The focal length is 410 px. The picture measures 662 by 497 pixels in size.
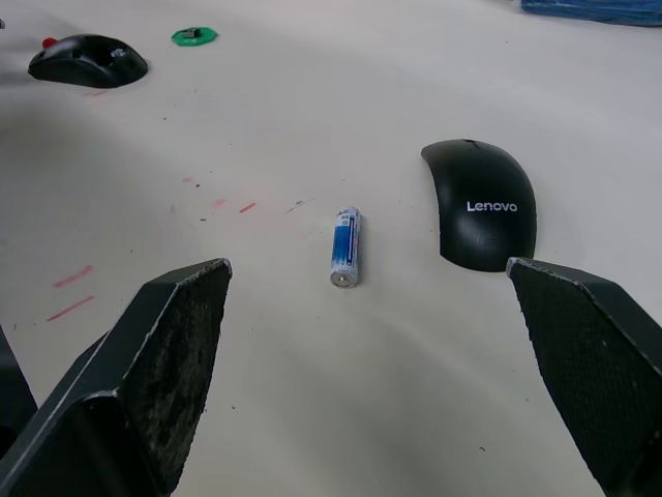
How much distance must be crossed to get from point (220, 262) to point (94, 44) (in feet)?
1.28

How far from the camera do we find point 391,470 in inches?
5.39

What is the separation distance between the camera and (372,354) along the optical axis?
0.17m

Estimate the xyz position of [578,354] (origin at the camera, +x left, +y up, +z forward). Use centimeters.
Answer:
(-4.7, -2.1, 7.3)

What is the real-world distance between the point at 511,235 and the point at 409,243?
52 millimetres

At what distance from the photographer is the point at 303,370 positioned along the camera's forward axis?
0.17 meters

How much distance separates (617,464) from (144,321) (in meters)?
0.08

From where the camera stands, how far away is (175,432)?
6.7 centimetres

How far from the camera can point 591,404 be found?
0.228ft

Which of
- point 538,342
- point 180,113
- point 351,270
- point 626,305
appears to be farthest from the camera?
point 180,113

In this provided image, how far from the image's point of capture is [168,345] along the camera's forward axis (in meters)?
0.07

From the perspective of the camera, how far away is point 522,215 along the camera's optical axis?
0.20 m

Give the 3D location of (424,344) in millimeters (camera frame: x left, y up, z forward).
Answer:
(-43, -45, 174)

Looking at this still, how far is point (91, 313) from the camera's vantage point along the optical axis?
0.19 metres

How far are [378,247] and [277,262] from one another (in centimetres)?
5.5

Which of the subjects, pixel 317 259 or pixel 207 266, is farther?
pixel 317 259

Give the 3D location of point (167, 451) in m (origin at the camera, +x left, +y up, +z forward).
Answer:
(0.026, -0.035, 0.064)

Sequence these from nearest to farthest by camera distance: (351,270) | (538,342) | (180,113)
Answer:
(538,342) < (351,270) < (180,113)

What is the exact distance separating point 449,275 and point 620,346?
14.1cm

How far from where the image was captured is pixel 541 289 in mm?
87

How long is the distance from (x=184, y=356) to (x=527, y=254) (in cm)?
18.2

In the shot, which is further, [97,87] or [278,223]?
[97,87]

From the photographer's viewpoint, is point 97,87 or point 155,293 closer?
point 155,293
